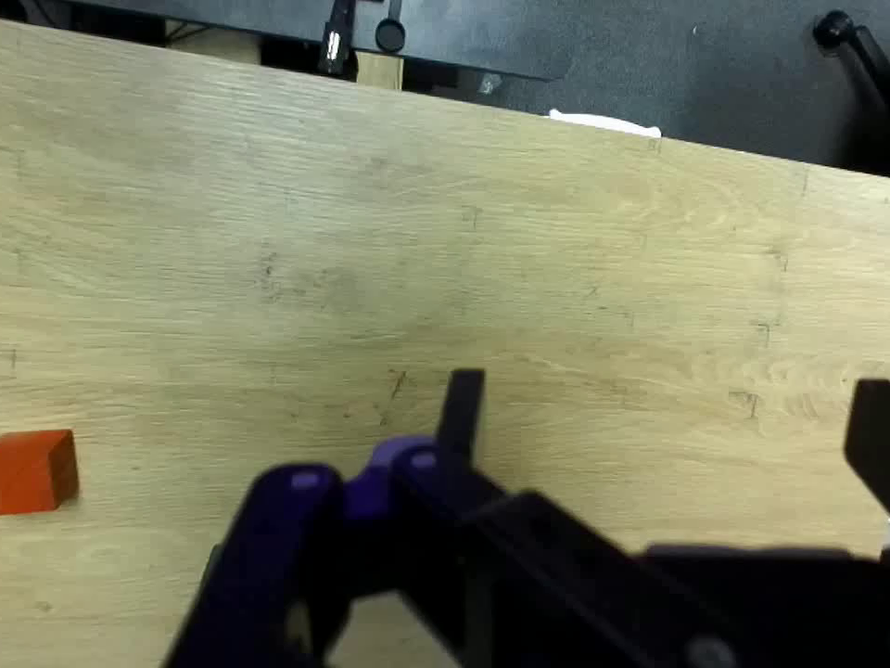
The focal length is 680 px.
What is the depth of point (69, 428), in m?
0.443
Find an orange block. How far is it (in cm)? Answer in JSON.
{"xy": [24, 465], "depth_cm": 40.6}
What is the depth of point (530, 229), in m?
0.490
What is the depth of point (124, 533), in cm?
46.7
